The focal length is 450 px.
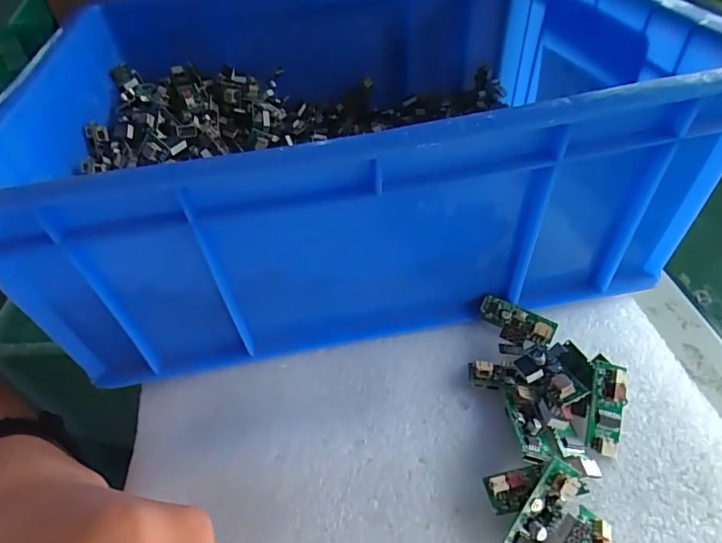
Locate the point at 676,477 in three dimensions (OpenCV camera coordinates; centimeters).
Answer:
(13.0, 8.5, 19.3)

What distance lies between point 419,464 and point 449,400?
0.117ft

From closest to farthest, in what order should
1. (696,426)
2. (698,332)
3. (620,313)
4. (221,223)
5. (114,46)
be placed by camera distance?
(221,223) < (696,426) < (620,313) < (698,332) < (114,46)

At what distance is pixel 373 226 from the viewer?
0.651 ft

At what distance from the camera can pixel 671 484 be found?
191 mm

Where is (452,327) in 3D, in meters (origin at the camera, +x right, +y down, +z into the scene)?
(0.050, 0.031, 0.250)

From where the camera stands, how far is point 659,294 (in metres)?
0.295

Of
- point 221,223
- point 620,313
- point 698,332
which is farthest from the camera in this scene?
point 698,332

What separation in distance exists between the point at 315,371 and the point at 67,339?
4.81 inches

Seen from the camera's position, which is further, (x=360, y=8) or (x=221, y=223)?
(x=360, y=8)

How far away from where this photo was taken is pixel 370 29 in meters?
0.384

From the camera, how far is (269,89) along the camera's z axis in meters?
0.352

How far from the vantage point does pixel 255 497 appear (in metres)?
0.196

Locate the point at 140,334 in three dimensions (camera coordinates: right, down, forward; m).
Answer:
(-0.109, 0.031, 0.219)

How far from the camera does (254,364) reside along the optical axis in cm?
24.1

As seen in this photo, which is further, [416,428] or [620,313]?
[620,313]

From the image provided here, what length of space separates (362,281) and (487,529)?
12.0 cm

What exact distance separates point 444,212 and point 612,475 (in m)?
0.131

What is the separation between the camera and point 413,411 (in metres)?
0.219

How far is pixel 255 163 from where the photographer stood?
162mm

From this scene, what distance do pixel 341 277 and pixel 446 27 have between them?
11.82 inches

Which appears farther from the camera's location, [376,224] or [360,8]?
[360,8]

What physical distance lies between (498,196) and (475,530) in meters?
0.135
